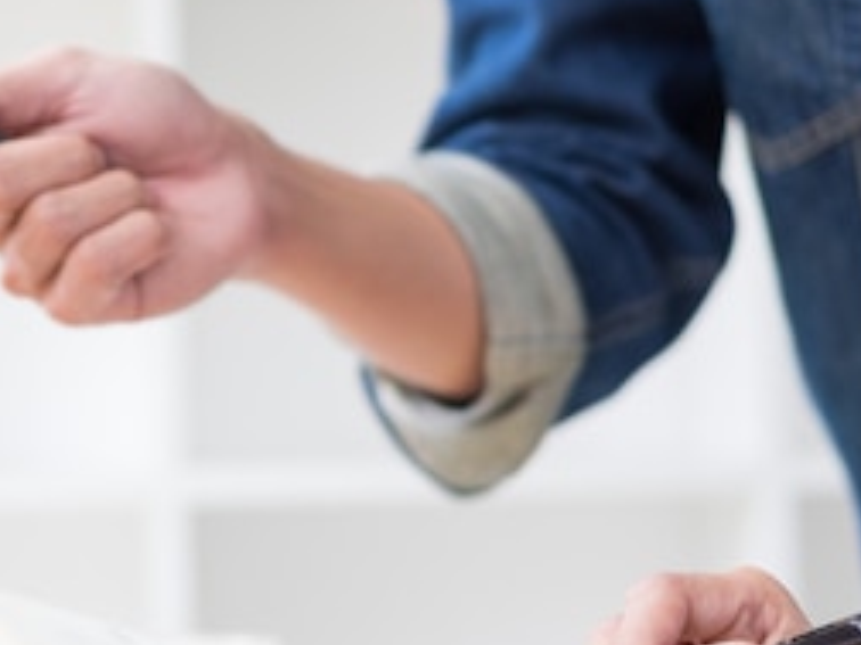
Range to the denim sleeve seen at (510, 332)?
(a) 1.56 meters (b) 2.38 meters (c) 1.02 meters (d) 0.66 meters
-> (a)
